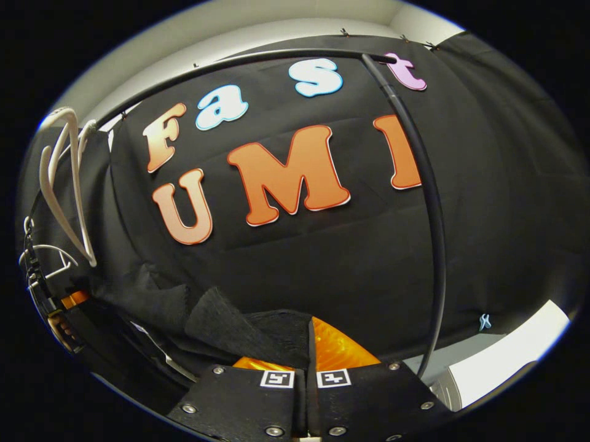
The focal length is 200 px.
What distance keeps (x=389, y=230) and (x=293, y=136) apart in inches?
20.15

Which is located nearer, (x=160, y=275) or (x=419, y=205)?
(x=419, y=205)

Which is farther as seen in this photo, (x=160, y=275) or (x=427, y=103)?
(x=160, y=275)

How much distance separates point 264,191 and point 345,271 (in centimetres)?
44.1

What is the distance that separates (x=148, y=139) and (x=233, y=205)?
69.9 cm

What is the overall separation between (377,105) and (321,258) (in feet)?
2.350

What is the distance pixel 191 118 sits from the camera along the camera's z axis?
0.699 metres

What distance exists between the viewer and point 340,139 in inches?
24.31

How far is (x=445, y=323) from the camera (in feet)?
2.308

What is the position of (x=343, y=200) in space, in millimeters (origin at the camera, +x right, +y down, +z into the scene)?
(162, -79, 643)

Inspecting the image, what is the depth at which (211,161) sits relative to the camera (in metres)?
0.684

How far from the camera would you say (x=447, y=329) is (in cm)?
71.2

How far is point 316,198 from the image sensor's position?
2.135 ft

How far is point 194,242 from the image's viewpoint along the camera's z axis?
2.496 ft

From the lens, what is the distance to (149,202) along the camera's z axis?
774 mm

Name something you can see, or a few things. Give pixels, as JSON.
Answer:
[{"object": "white hanger", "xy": [80, 195]}, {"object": "rail", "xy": [251, 60]}]

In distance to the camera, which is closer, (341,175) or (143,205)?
(341,175)

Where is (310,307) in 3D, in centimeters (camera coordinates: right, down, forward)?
(6.4, 41.5, 75.1)
